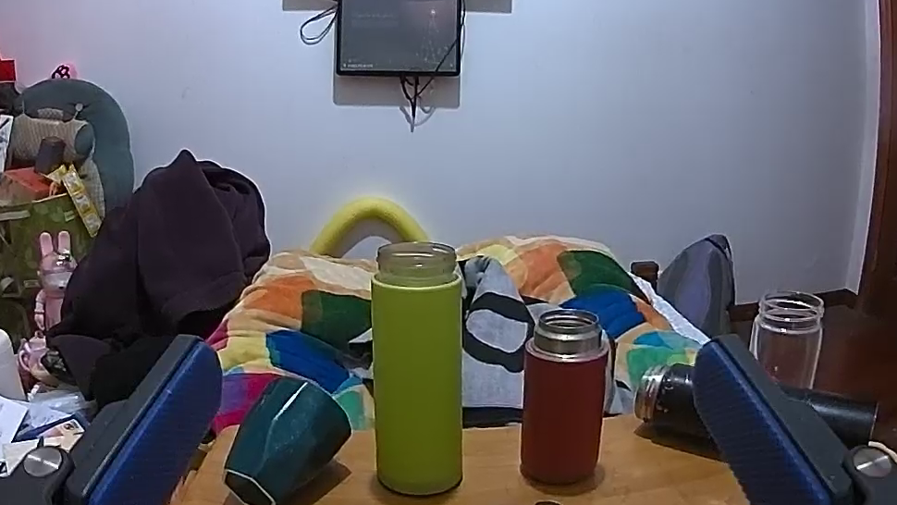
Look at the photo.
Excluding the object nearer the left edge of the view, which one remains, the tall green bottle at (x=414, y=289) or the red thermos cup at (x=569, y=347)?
the red thermos cup

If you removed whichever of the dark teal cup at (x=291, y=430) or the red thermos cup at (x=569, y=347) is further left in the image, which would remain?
the red thermos cup

